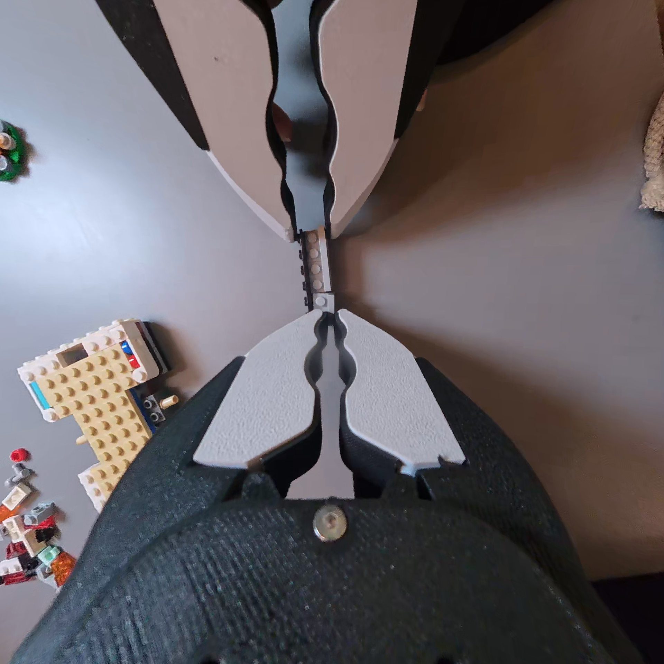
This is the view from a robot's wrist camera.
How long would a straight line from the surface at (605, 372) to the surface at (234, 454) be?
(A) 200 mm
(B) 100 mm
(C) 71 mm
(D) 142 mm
(A) 200 mm
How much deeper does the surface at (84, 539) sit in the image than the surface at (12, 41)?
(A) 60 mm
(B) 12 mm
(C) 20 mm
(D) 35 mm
(D) 35 mm
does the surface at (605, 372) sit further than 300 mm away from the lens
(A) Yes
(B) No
(B) No
